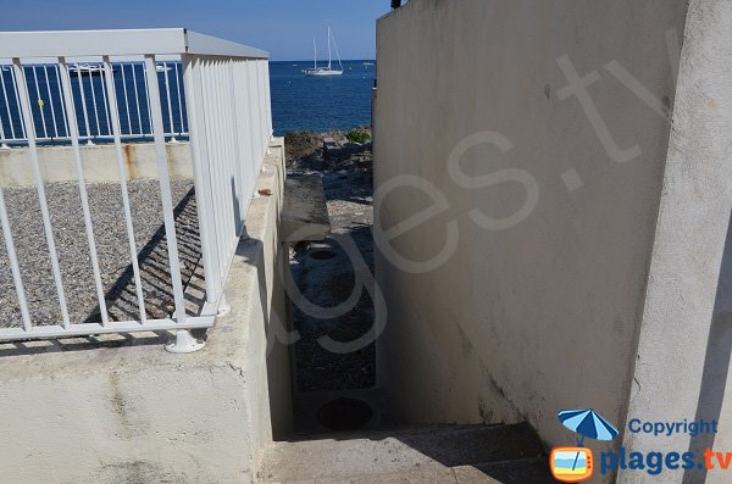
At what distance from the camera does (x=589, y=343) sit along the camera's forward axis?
2109 millimetres

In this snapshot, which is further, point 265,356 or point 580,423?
point 265,356

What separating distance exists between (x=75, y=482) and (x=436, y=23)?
3.97 meters

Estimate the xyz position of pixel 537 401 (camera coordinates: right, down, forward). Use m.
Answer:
(0.83, 0.77, 2.64)

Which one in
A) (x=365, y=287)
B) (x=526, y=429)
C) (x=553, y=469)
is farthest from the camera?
(x=365, y=287)

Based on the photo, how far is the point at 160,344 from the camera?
7.76 feet

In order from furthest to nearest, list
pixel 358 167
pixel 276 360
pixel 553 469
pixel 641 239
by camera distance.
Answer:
pixel 358 167, pixel 276 360, pixel 553 469, pixel 641 239

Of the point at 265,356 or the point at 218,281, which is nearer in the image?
the point at 218,281

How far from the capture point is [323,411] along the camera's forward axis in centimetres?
743

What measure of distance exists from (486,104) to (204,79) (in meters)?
1.62

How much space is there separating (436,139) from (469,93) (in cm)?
104

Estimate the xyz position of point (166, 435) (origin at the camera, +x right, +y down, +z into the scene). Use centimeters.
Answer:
(-84, 82, 230)

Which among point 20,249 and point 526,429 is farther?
point 20,249

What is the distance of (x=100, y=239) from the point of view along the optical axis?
422 centimetres

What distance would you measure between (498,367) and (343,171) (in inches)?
715

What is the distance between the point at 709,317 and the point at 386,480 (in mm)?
1497

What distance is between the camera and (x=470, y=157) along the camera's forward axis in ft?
11.9

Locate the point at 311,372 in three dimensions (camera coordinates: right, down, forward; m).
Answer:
(-0.87, 2.10, 8.80)

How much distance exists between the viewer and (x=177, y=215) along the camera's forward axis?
504 centimetres

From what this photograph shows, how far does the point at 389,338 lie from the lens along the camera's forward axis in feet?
25.2

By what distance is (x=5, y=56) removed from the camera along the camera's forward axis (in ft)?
6.35

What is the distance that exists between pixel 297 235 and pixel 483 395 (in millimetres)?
3072

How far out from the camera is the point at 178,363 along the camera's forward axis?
7.29 ft
